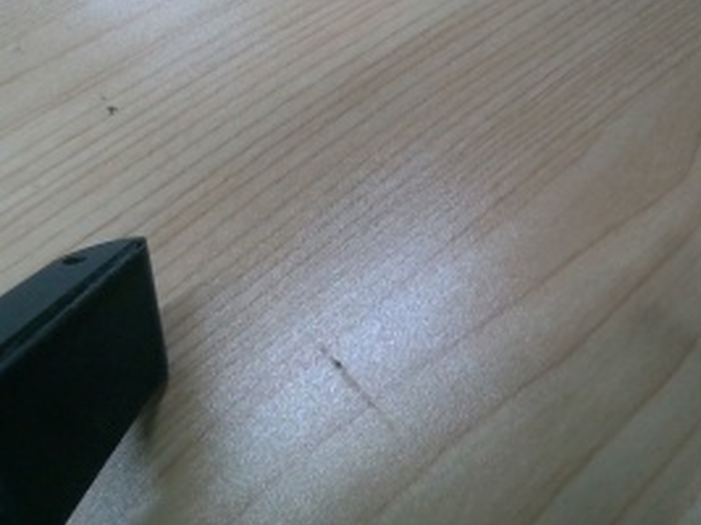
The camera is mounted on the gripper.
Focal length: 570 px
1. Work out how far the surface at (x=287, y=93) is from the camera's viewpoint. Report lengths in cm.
12.0
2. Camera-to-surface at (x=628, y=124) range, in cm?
11.1
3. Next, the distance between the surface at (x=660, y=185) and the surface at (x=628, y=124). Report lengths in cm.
1.5
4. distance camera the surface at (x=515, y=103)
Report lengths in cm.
11.5
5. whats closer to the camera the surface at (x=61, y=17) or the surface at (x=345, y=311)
surface at (x=345, y=311)
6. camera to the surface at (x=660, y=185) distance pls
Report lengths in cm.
10.5
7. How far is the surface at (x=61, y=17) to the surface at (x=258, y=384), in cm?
9.5
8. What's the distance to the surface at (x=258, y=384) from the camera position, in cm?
9.6
